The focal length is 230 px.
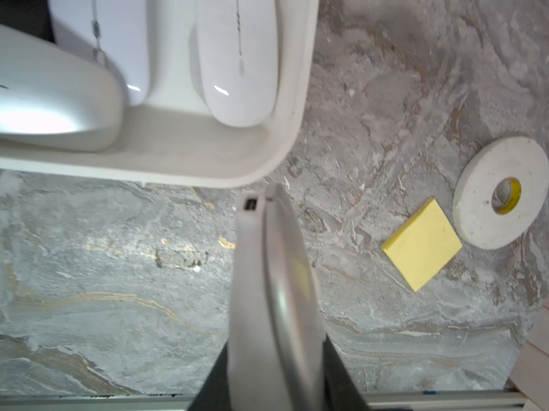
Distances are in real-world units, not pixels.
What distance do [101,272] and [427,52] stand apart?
36.1cm

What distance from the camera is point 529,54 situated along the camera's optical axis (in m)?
0.234

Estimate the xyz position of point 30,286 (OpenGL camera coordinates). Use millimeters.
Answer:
(-213, -66, -207)

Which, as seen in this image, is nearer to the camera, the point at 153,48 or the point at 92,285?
the point at 153,48

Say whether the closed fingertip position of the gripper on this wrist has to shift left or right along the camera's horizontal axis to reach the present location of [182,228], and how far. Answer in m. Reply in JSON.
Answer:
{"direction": "left", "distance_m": 0.088}

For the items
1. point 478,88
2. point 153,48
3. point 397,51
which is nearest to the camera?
point 153,48

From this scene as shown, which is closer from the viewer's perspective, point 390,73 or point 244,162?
point 244,162

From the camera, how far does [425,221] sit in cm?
25.2

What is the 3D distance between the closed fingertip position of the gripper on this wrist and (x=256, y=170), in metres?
0.091

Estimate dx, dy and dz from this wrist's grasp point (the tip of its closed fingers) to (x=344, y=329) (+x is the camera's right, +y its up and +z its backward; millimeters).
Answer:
(82, -91, -184)

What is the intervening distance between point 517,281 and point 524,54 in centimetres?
27.1

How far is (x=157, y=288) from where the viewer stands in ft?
0.744

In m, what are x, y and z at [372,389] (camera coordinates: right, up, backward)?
(0.133, -0.234, -0.313)

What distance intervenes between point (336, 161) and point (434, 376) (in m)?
0.337

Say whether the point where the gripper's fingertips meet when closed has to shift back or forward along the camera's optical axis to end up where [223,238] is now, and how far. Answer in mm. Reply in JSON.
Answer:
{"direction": "forward", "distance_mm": 129}

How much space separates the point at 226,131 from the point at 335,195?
4.72 inches

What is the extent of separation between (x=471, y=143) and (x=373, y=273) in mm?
173

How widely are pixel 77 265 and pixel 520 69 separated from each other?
1.558 ft

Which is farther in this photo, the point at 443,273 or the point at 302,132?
the point at 443,273

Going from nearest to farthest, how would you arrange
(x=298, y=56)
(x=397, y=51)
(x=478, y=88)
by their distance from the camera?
(x=298, y=56) → (x=397, y=51) → (x=478, y=88)

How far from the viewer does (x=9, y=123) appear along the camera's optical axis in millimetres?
131

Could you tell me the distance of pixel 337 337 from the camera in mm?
281

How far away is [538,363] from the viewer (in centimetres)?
36.4

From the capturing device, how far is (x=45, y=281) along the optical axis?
0.683 ft

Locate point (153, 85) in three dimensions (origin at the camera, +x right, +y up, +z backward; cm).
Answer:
(-9.5, 8.8, -18.3)

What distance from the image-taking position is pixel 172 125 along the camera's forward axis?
7.49 inches

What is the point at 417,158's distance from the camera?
0.241 metres
